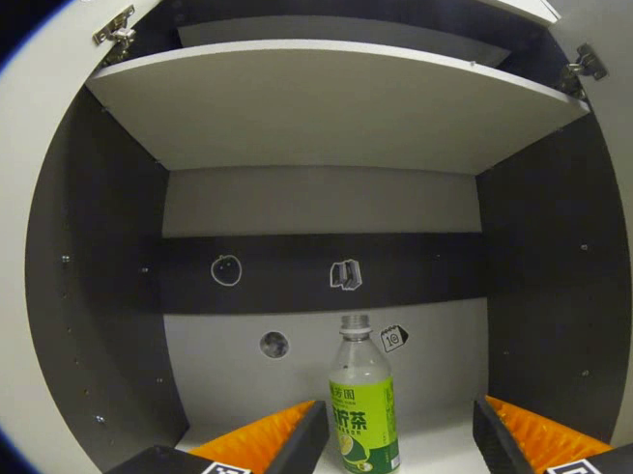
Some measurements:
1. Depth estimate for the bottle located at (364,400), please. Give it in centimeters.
24.2 cm
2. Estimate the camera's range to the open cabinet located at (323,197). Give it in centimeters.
44.7 cm
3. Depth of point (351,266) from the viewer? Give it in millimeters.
426 mm
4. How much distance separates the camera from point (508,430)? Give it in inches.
3.4 in
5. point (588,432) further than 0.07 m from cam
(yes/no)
yes
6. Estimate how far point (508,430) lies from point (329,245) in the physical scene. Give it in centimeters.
35.8 cm
